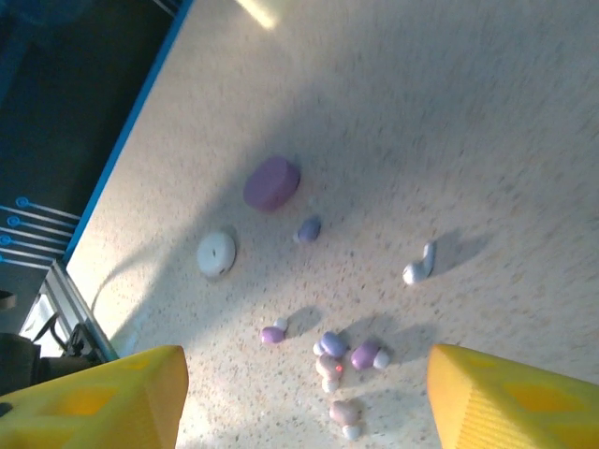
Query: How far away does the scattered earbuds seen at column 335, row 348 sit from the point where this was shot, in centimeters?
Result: ~27.6 cm.
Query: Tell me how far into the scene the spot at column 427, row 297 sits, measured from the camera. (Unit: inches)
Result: ~10.1 in.
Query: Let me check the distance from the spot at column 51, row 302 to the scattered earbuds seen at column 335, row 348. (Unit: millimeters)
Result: ~604 mm.
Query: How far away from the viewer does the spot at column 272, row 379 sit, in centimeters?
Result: ~31.6 cm.
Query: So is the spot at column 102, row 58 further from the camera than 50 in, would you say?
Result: No.
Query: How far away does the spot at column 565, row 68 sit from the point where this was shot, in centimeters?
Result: ~24.4 cm.
